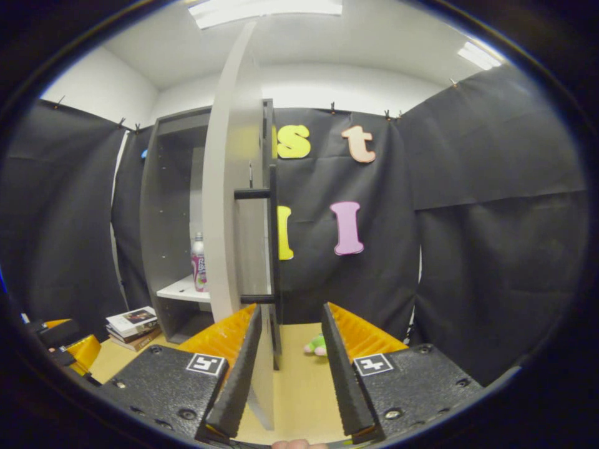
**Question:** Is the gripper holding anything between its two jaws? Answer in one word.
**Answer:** No

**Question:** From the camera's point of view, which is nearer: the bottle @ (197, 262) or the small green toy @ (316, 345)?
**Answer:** That would be the bottle.

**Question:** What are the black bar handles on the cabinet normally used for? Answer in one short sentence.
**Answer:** They are used for pulling the cabinet doors open and closed.

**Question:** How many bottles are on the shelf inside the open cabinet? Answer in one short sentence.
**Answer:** There is one bottle on the shelf.

